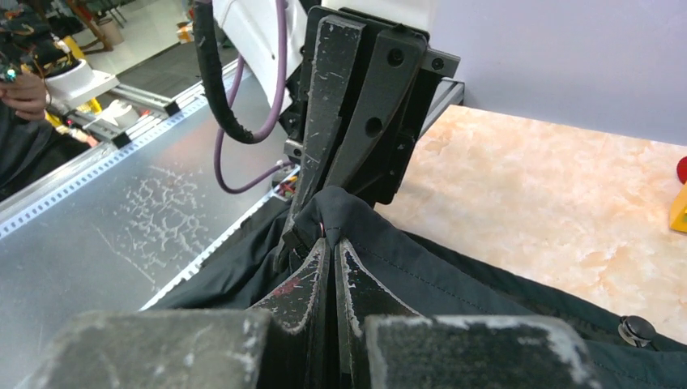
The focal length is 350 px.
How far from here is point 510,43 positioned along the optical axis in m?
0.520

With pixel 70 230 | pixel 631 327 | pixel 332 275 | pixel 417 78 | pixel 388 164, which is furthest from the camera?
pixel 70 230

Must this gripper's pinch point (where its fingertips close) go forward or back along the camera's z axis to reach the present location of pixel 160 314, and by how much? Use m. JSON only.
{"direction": "back", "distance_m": 0.116}

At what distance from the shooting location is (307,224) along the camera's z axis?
156 millimetres

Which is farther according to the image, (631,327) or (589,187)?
(589,187)

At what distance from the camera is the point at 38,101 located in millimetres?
772

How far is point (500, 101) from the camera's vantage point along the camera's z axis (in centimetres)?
58.7

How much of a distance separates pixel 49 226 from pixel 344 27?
2.034 feet

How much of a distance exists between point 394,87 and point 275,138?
45.8 cm

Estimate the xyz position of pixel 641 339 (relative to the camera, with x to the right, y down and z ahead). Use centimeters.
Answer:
(23.0, 11.0, 26.7)

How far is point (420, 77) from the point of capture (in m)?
0.182

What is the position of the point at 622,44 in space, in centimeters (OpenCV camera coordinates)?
(35.0, -19.1, 43.5)

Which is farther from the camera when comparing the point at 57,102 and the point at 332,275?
the point at 57,102

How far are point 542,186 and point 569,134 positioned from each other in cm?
11.4

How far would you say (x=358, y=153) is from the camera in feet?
0.560

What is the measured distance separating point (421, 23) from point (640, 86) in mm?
447

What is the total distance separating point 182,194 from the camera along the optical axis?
53.8 centimetres

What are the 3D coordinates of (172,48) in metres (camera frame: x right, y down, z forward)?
(-1.945, -1.693, 3.956)

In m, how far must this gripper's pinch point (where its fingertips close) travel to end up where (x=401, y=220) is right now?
0.282

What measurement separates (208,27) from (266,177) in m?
0.385

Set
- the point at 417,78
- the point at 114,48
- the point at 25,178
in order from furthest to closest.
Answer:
the point at 114,48 > the point at 25,178 > the point at 417,78

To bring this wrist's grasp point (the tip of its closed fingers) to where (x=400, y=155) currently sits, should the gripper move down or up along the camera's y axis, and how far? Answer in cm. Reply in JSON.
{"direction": "up", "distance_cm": 4.5}

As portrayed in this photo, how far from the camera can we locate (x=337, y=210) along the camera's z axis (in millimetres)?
151

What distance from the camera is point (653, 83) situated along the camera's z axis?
0.439 meters

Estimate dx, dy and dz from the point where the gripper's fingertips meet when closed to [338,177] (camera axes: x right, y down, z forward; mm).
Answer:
(1, -30, 23)

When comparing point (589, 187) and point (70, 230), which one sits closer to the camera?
point (589, 187)

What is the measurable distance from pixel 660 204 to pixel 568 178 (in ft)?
0.287
